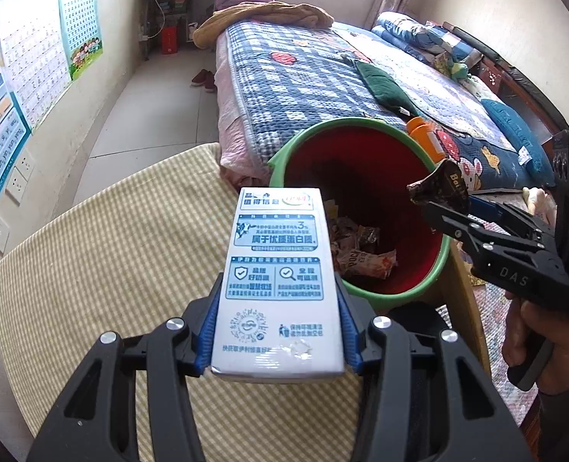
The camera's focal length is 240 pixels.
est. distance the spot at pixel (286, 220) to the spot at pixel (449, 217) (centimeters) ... 12
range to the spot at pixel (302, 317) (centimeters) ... 9
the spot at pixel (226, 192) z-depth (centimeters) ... 34
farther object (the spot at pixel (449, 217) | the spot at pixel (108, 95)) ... spot at pixel (108, 95)
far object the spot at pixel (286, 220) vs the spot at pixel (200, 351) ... spot at pixel (286, 220)
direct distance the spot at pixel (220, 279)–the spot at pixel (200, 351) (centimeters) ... 4
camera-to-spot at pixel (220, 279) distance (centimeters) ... 11
